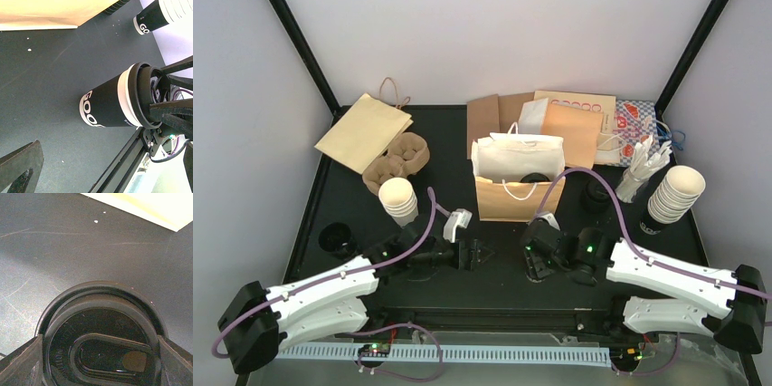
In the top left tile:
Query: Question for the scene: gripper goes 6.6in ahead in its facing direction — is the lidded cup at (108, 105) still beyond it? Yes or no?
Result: no
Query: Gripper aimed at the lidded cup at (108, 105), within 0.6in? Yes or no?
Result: no
